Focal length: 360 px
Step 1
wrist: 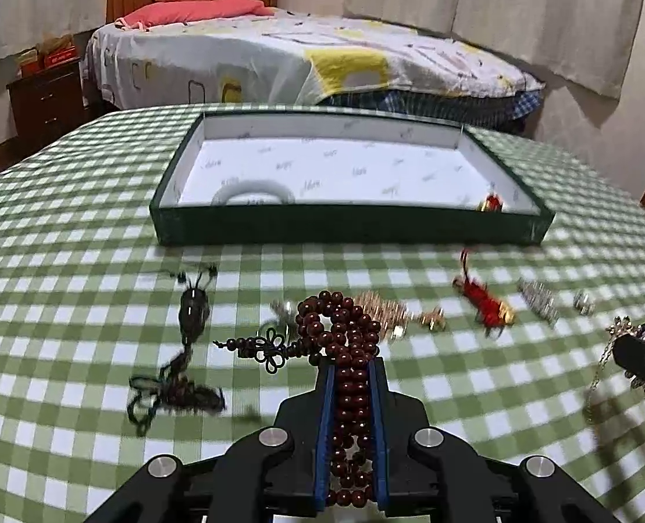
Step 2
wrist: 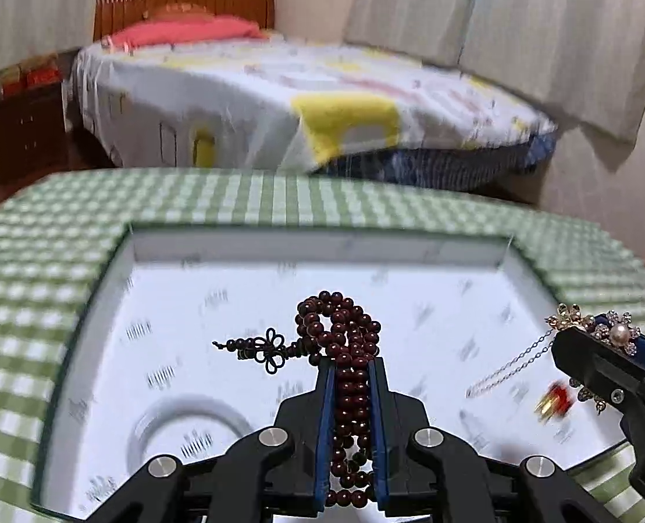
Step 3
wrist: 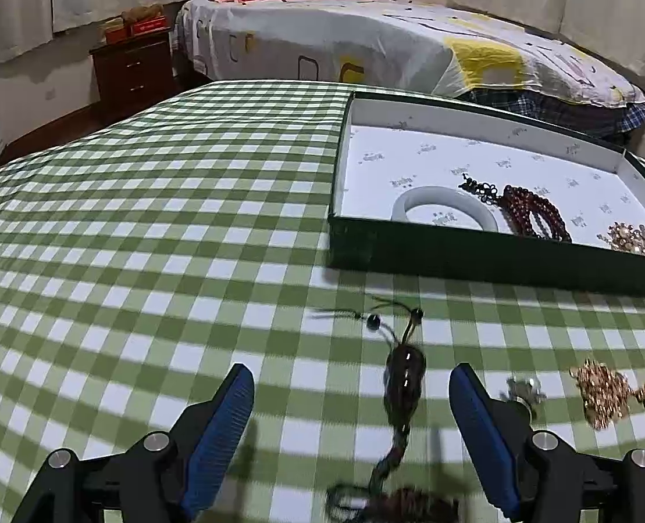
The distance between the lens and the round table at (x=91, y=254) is 20.3 centimeters.
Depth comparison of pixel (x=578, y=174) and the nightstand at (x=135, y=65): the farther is the nightstand at (x=135, y=65).
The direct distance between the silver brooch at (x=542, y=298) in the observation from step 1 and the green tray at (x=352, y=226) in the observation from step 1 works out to 15.4 centimeters.
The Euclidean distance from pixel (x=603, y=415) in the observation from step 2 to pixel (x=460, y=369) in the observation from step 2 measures 11.4 centimeters.
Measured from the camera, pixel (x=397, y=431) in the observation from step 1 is 8.0 centimeters away.
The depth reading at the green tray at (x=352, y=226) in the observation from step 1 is 25.5 centimeters.
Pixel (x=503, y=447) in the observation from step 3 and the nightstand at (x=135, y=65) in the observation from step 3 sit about 217.5 centimeters from each other.
